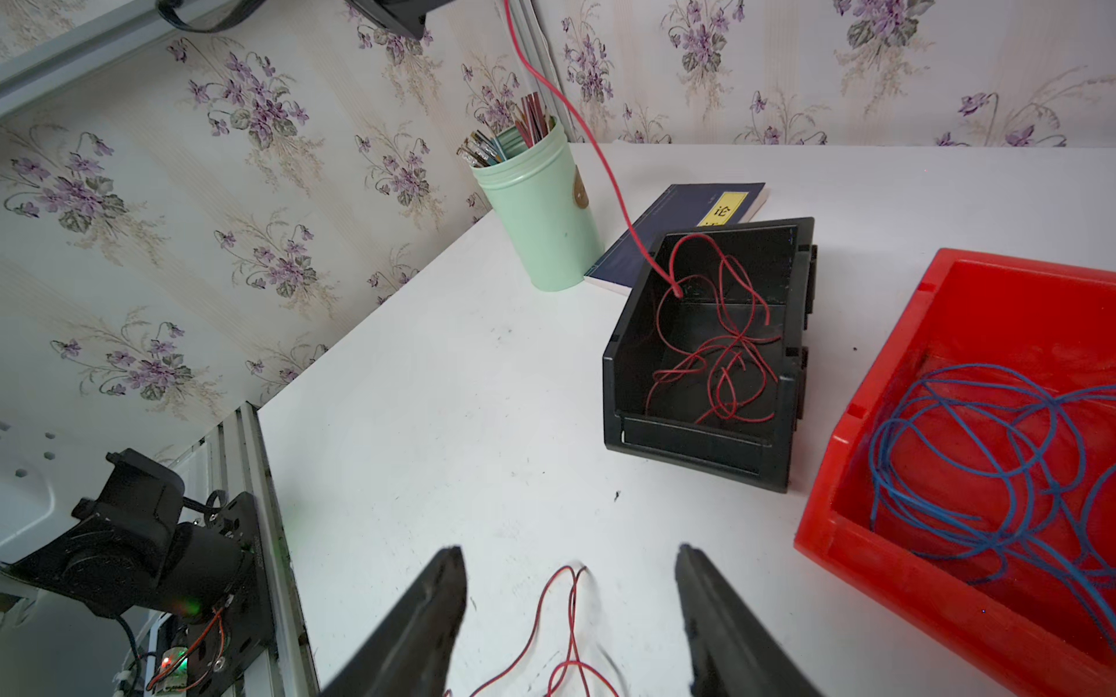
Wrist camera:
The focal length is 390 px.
In the real world, the longest dimension of the black bin at (696,442) is about 18.3 cm.
The width of the black bin at (696,442) is 12.3 cm.
From the viewpoint of this photo, the black bin at (696,442) is 25.6 cm away.
The depth of the red bin at (905,579) is 17.8 cm.
